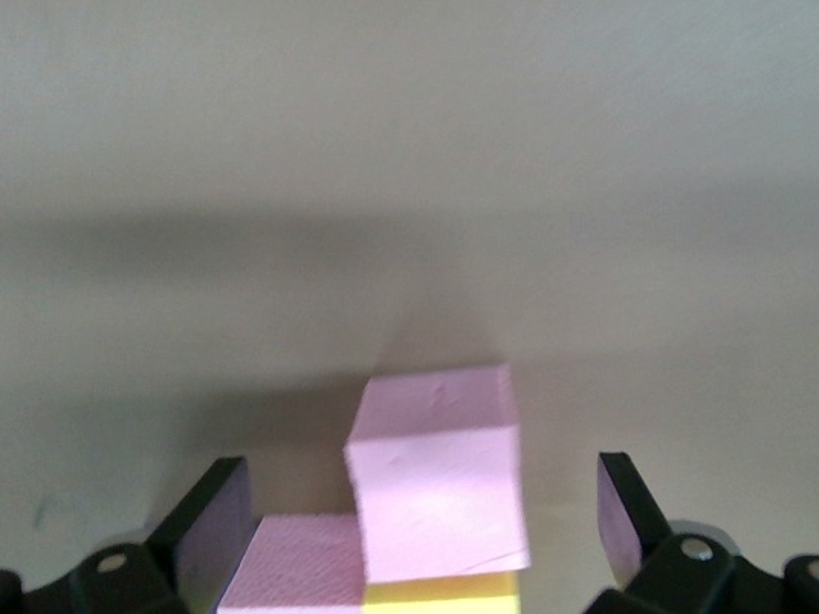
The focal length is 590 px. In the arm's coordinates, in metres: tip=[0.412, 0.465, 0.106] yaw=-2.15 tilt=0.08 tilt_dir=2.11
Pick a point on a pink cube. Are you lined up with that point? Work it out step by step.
Pink cube: at (437, 469)
Where the gripper would land: (445, 336)
Gap right in the picture ≈ 0.000 m
Gap up in the picture ≈ -0.029 m
Picture right, in the arm's axes = (cos(yaw), sin(yaw)) = (cos(-2.15), sin(-2.15)) = (-0.547, -0.837)
Picture up, in the arm's axes = (-sin(yaw), cos(yaw)) = (0.837, -0.547)
Move = gap right × picture right + gap up × picture up = 0.000 × (-0.547, -0.837) + (-0.029) × (0.837, -0.547) = (-0.024, 0.016) m
Goal = tip + move = (0.412, 0.465) + (-0.024, 0.016) = (0.388, 0.481) m
Distance to move = √((-0.024)² + 0.016²) = 0.029 m
Lined up (within 0.02 m)? 0.029 ≥ 0.02, so no
